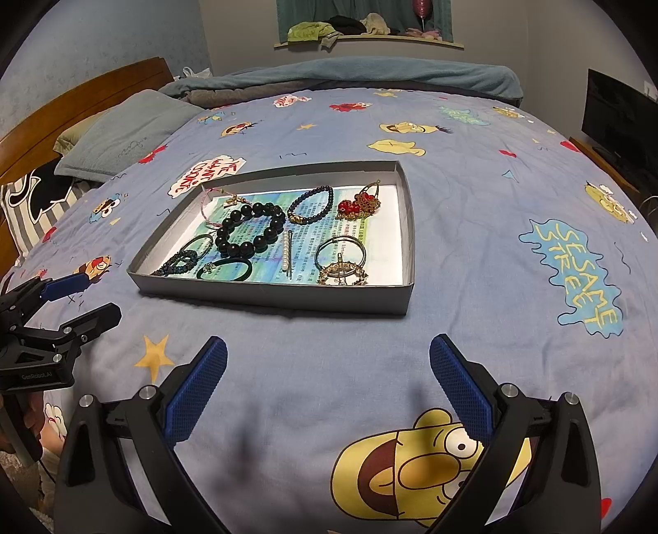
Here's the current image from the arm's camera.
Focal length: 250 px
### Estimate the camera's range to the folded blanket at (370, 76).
85.7 centimetres

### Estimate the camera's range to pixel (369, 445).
12.5 centimetres

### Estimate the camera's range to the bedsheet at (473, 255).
20.6 centimetres

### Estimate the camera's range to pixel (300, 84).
91.5 centimetres

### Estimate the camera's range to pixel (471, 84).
73.1 centimetres

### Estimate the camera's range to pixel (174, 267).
25.6 centimetres

